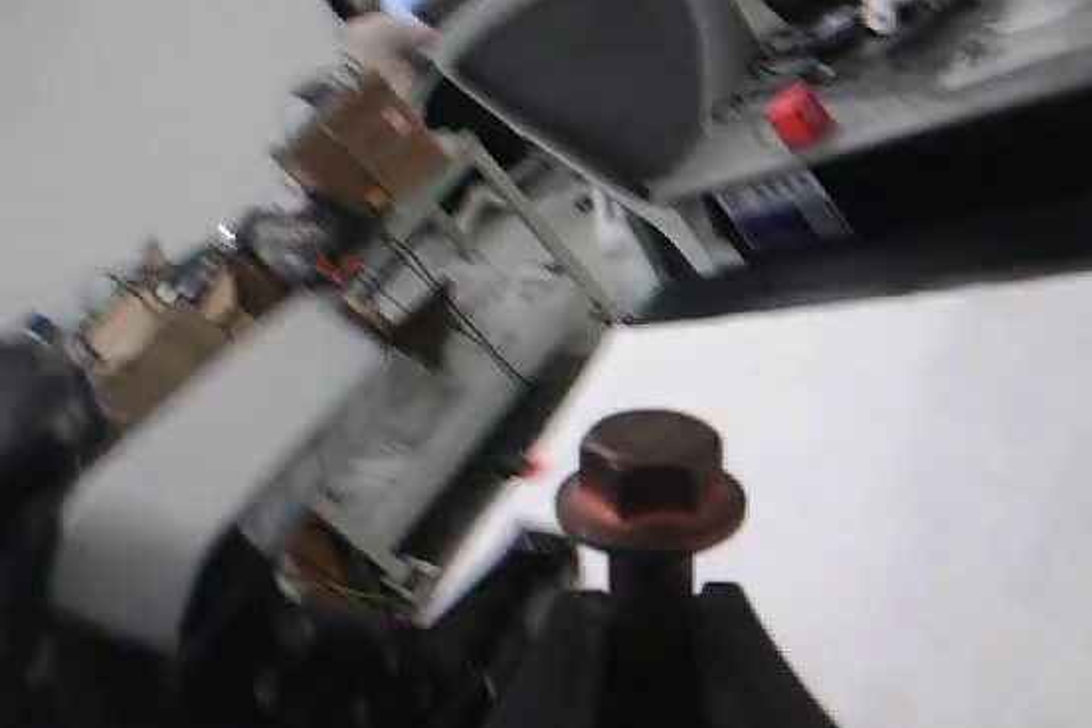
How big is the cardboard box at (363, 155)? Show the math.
Real span ≈ 26.5 cm
Endpoints: (319, 195), (414, 111)
Apparent span = sqrt((414 - 319)^2 + (195 - 111)^2) = 127 px
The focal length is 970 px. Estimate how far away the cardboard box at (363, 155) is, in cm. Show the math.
Distance = focal length * real span / apparent span = 970 * 26.5 / 127 = 202.4 cm
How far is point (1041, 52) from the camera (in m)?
0.603
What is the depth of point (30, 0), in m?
2.743
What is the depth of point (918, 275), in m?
0.688
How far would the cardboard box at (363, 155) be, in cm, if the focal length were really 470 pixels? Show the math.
Distance = focal length * real span / apparent span = 470 * 26.5 / 127 = 98.1 cm
